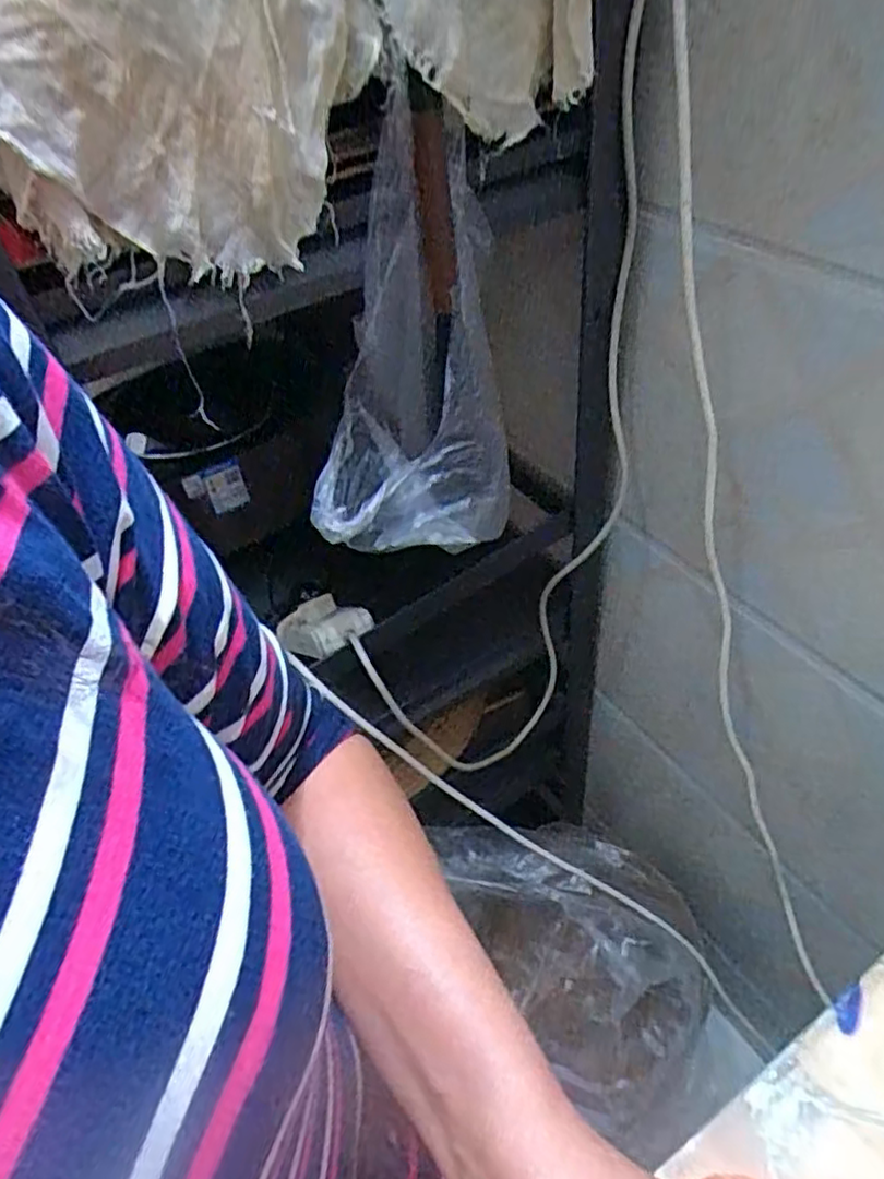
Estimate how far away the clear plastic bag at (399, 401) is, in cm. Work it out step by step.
Edges: (455, 112), (373, 553)
True size ≈ 28.6 cm
Size in the image = sqrt((455 - 373)^2 + (553 - 112)^2) = 449 px
Focal length ≈ 750 px
Depth = focal length * true size / size in the image = 750 * 28.6 / 449 = 47.8 cm
